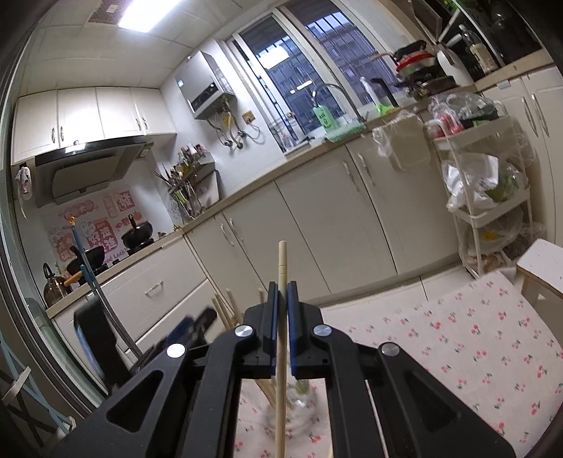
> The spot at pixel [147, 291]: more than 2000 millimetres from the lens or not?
no
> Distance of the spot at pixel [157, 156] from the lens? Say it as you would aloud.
one thousand seven hundred ninety millimetres
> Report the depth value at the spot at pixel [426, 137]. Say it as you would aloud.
six hundred forty-three millimetres
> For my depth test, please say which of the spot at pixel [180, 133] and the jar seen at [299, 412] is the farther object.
the spot at pixel [180, 133]
